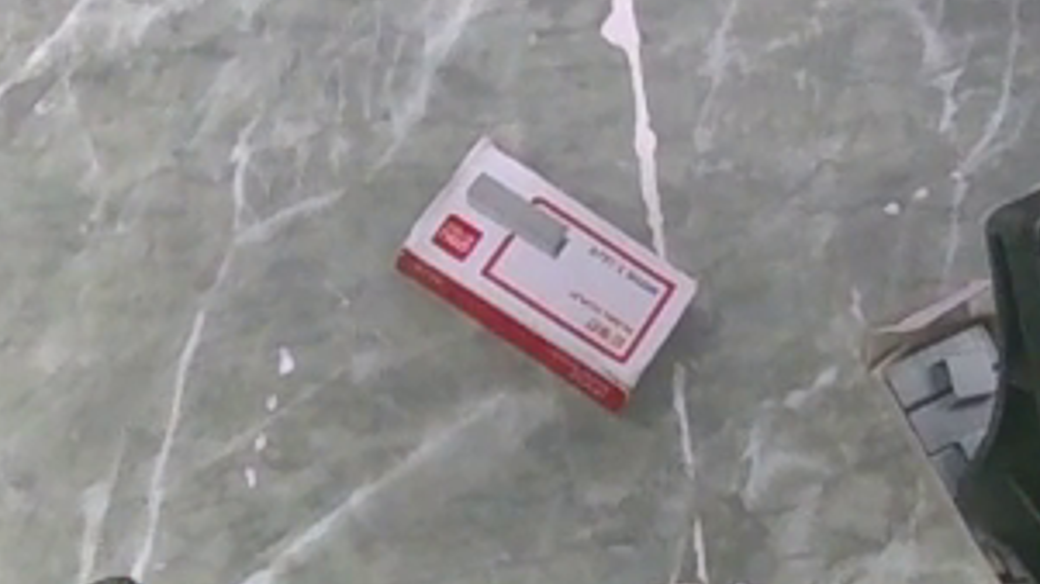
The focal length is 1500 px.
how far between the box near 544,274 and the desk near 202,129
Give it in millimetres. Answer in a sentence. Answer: A straight line from the box near 544,274 to the desk near 202,129 would be 97 mm long.
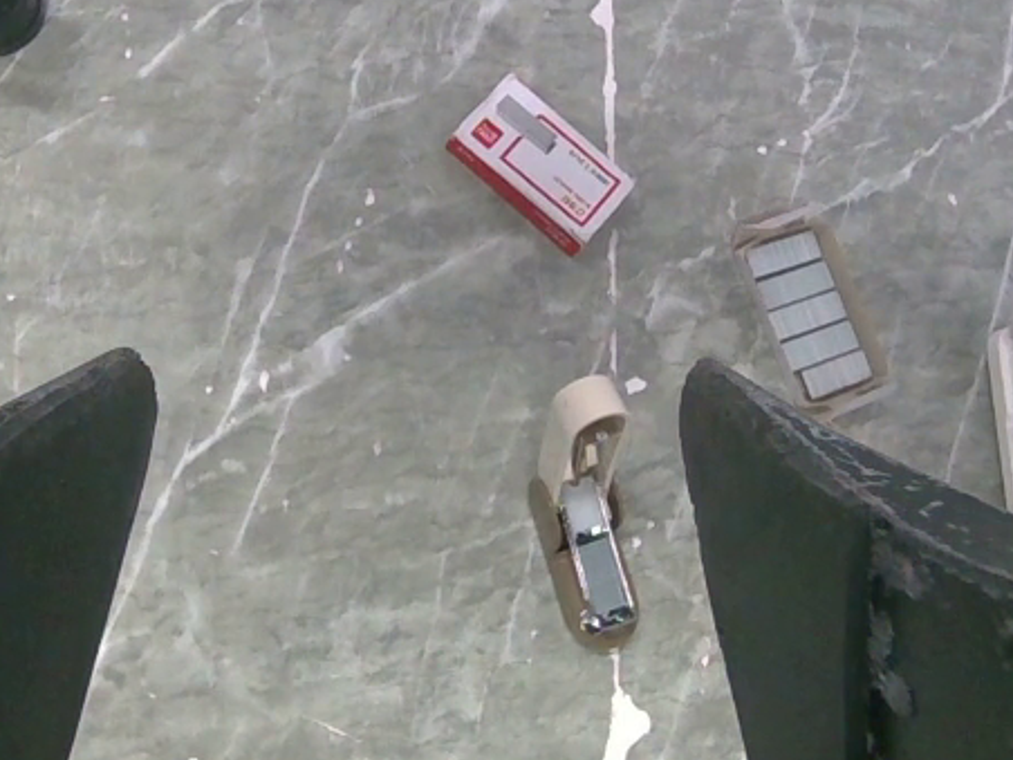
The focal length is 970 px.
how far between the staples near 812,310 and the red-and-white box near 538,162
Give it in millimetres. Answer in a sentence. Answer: A straight line from the staples near 812,310 to the red-and-white box near 538,162 would be 131 mm long.
